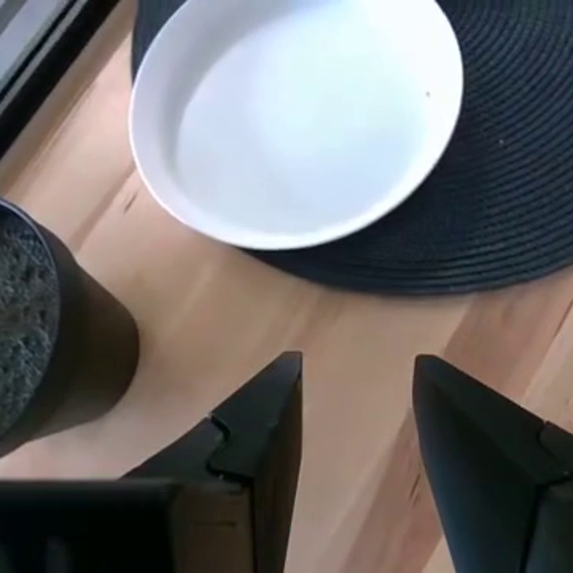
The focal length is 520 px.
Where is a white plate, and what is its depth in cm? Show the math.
Position in the image: (293, 112)
Opposite edges: (131, 124), (454, 124)
Size in pixels = 454 - 131 = 323 px
Actual size ~ 19.0 cm
Distance = focal length * actual size / size in pixels = 520 * 19.0 / 323 = 30.6 cm
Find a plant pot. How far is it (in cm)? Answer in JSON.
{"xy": [91, 355], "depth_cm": 23.1}
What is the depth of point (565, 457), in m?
0.065
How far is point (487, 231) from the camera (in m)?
0.276
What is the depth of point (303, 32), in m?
0.326
